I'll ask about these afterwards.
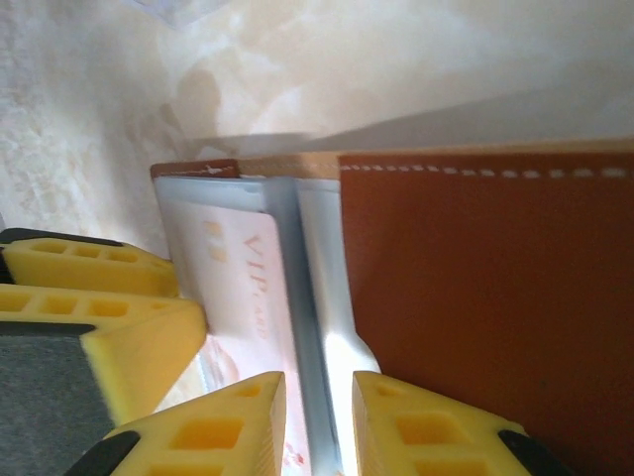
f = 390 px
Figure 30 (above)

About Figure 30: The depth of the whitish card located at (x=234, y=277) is 0.109 m.
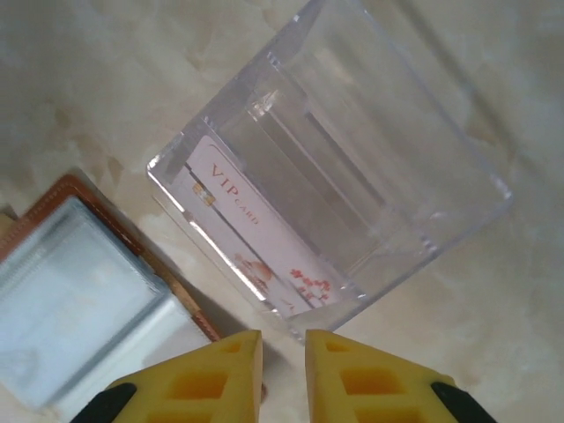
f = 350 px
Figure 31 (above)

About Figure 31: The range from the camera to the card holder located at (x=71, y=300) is 0.176 m.
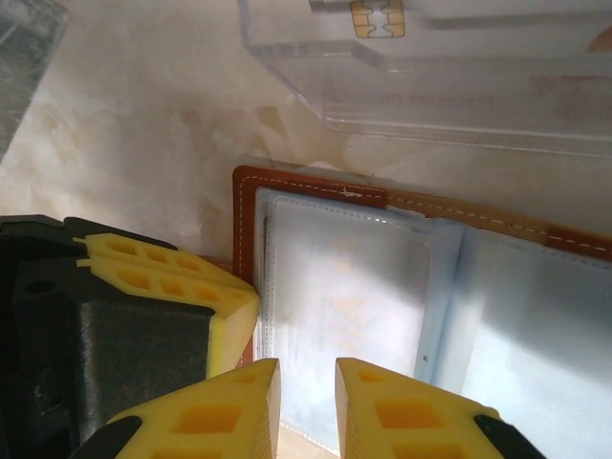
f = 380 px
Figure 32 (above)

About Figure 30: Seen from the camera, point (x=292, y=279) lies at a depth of 0.094 m.
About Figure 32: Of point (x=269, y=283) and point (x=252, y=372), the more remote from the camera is point (x=269, y=283).
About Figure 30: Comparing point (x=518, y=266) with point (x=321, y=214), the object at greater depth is point (x=321, y=214).
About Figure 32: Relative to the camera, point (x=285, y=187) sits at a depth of 0.129 m.
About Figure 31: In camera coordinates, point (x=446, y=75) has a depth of 0.182 m.
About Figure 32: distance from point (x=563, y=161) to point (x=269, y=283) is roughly 0.098 m
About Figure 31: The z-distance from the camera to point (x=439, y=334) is 0.198 m.
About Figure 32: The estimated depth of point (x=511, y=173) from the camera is 0.100 m.
